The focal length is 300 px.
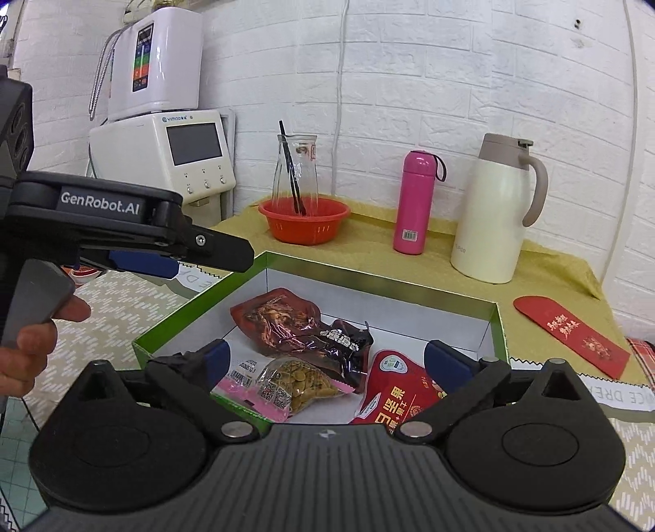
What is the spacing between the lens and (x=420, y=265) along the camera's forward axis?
21.20 inches

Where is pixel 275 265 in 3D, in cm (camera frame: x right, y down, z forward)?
(-6.4, -0.1, 37.0)

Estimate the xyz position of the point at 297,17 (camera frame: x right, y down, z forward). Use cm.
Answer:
(-7.4, -59.5, 54.9)

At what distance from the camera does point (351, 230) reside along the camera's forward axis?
665mm

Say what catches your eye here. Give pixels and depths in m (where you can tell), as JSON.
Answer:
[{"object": "glass carafe", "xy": [307, 181]}, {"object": "brown-red pack", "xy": [274, 313], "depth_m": 0.312}, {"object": "cream thermos jug", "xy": [498, 209], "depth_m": 0.447}, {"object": "red nut pack", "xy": [393, 397], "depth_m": 0.226}, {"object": "dark pack", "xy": [344, 338], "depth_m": 0.294}, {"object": "red envelope", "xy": [571, 330], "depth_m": 0.346}]

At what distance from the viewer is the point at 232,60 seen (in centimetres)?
65.5

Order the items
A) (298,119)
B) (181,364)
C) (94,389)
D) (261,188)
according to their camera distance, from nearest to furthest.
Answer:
(94,389) < (181,364) < (298,119) < (261,188)

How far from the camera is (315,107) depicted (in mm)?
627

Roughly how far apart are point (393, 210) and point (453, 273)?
197mm

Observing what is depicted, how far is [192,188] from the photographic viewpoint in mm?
636

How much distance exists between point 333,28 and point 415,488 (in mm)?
757

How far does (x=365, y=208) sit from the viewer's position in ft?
2.154

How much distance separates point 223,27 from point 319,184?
55.2 centimetres

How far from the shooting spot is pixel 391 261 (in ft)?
1.802

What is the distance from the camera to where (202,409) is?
0.061m

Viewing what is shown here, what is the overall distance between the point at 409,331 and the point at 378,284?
0.218ft

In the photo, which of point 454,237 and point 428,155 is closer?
point 428,155
